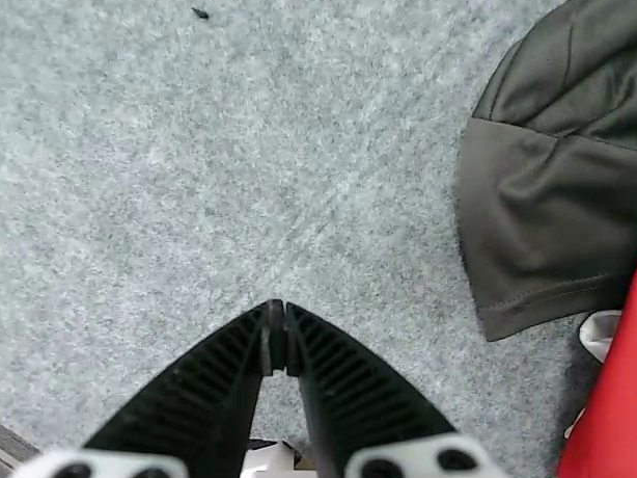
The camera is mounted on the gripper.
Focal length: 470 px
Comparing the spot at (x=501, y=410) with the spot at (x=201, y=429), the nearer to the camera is the spot at (x=201, y=429).
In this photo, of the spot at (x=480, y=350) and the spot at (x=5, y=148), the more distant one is the spot at (x=480, y=350).
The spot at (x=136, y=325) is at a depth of 0.218 metres.
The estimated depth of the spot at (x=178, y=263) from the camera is 0.211 metres.
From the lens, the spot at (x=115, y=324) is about 0.218 metres away.
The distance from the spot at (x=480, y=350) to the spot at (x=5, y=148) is 0.231 metres.
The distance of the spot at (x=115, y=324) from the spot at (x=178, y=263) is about 0.043 metres.
